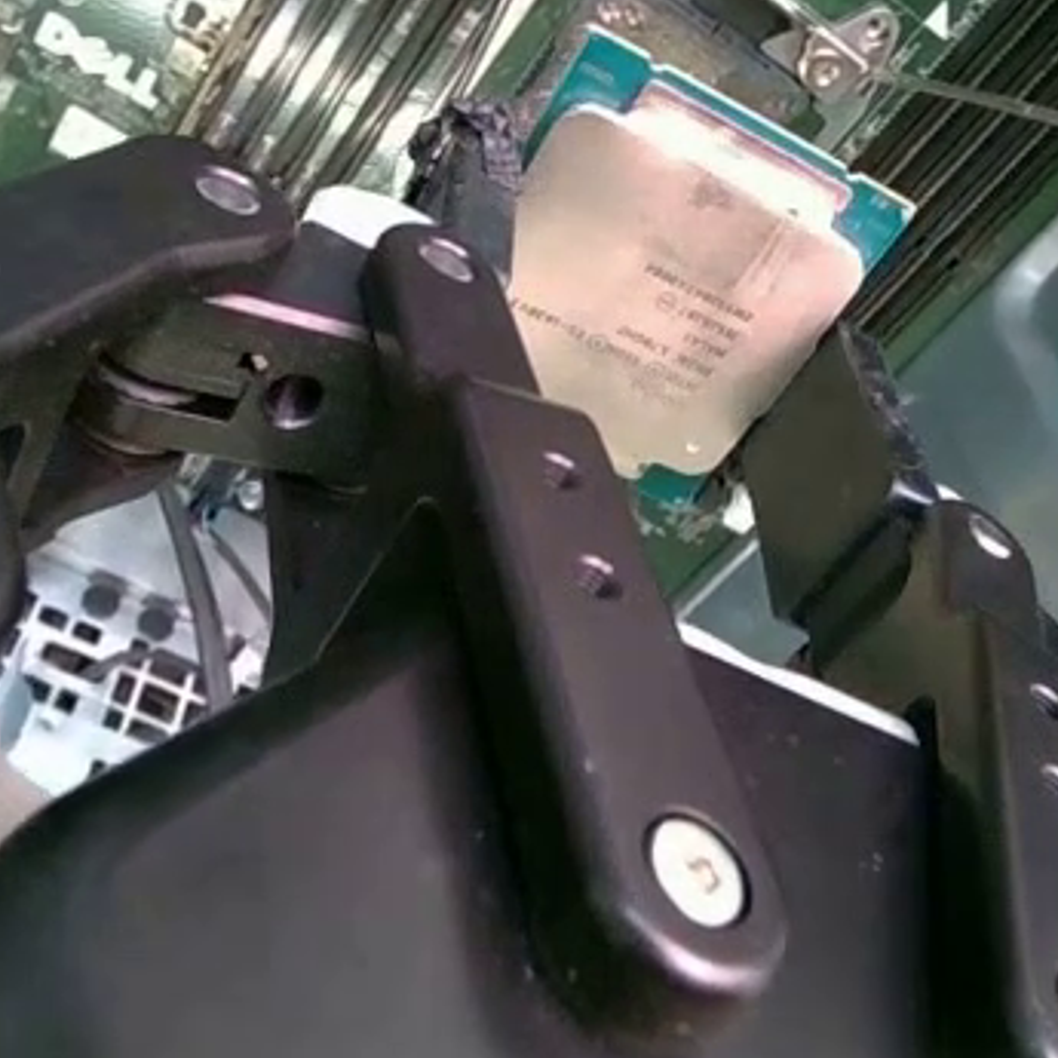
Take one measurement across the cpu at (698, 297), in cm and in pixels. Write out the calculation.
Physical span ≈ 4.2 cm
Opposite edges: (521, 193), (804, 359)
Span in the image = √((804 − 521)² + (359 − 193)²) = 328 px
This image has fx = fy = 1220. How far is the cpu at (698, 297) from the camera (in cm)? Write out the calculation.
Distance = focal length × physical span / span in the image = 1220 × 4.2 / 328 = 15.6 cm
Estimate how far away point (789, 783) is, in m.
0.083
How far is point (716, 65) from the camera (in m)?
0.251
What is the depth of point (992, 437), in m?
0.261
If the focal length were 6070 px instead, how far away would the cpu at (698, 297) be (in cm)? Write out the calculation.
Distance = focal length × physical span / span in the image = 6070 × 4.2 / 328 = 77.7 cm
